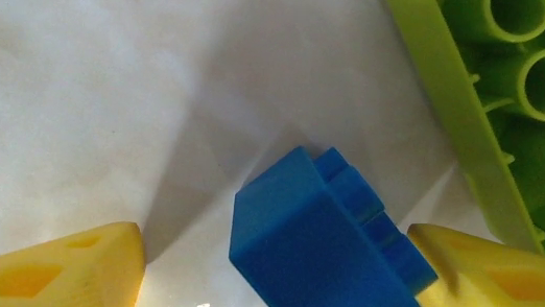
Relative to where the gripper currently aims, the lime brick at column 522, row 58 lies 45 millimeters to the right and 45 millimeters up.
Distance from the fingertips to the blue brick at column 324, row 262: 32 millimeters.
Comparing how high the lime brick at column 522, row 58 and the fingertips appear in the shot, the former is higher.
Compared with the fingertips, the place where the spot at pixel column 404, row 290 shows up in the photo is lower.
